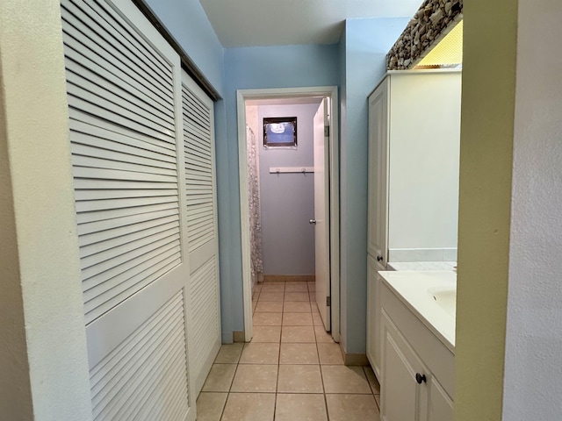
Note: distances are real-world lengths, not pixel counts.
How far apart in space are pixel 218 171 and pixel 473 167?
1.81 metres

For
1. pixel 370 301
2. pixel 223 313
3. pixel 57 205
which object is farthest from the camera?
pixel 223 313

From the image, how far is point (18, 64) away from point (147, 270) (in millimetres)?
762

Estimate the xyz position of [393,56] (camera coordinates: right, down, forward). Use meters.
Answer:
(0.69, -0.94, 1.60)

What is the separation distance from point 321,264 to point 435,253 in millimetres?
1094

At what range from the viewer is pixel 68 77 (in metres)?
0.66

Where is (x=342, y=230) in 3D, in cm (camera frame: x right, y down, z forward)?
(46, 15, 194)

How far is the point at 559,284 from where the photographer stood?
18.4 inches

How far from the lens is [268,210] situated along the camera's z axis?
3604mm

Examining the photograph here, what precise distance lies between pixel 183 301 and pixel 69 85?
1022 mm

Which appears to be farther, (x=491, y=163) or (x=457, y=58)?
(x=457, y=58)

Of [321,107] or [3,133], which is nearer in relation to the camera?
[3,133]

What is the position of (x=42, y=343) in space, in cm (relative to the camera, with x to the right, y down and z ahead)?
(-40, 22, 44)

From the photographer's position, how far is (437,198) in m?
1.46

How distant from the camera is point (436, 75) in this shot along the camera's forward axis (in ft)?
4.55

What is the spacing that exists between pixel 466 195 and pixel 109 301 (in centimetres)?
100

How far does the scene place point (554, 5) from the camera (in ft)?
1.40

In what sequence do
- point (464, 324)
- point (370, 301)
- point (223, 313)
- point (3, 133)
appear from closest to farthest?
point (3, 133) < point (464, 324) < point (370, 301) < point (223, 313)

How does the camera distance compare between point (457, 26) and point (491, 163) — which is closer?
point (491, 163)

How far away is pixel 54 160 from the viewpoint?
47 cm

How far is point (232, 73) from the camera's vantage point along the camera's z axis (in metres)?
2.04

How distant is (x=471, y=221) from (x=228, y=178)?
1.79 metres

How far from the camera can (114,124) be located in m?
0.84
